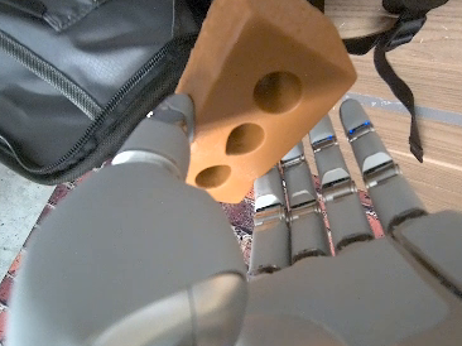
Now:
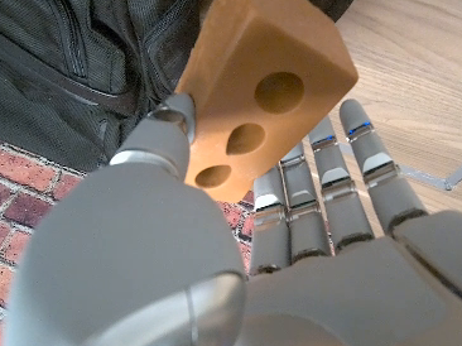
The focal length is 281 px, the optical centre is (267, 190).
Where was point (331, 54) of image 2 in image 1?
moved
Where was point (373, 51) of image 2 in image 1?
out of view
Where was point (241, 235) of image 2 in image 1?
hidden
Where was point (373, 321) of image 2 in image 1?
moved
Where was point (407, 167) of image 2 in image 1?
out of view
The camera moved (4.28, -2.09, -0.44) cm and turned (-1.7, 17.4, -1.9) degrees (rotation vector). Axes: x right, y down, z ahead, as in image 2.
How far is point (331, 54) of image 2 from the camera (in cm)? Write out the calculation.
Same point in image 1: it moved, so can't triangulate
Estimated depth ~ 10.3 cm
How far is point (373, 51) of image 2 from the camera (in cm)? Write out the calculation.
Same point in image 1: out of view, so can't triangulate
Estimated depth ~ 26.3 cm
